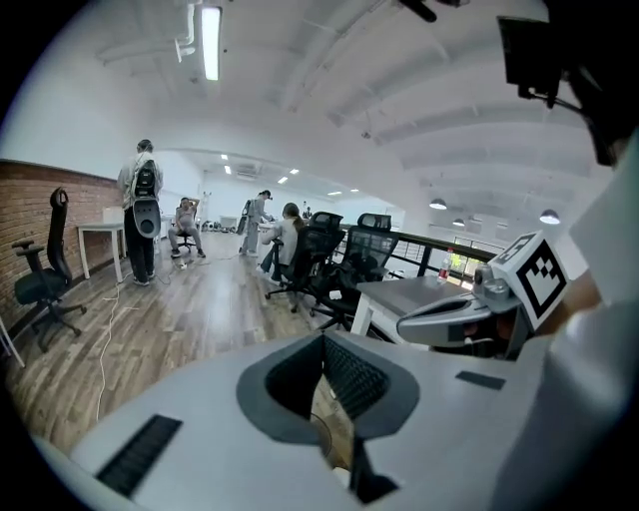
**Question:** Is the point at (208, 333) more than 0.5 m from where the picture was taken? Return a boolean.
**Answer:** true

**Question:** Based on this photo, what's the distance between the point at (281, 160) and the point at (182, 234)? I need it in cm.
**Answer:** My estimate is 278.5 cm.

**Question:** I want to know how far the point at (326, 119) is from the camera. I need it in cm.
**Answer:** It's roughly 302.1 cm from the lens.

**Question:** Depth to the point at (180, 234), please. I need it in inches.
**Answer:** It's about 104.5 in away.

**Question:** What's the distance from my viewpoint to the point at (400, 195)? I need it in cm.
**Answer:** 489.1 cm or so.

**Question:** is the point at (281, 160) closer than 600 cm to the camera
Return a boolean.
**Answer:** true

